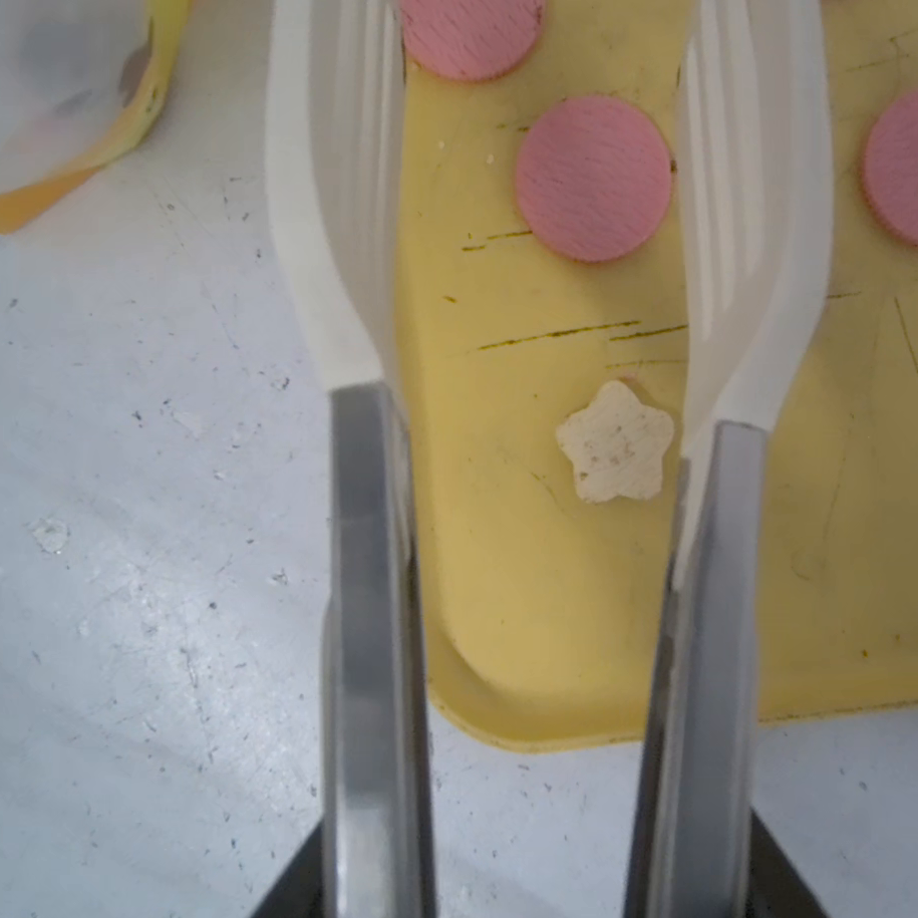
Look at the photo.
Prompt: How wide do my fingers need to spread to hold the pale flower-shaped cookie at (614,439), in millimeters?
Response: roughly 29 mm

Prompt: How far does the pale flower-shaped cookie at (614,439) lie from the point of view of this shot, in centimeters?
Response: roughly 17.9 cm

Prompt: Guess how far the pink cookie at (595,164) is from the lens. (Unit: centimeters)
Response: roughly 18.3 cm

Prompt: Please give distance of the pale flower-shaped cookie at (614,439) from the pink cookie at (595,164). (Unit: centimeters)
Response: roughly 7.0 cm

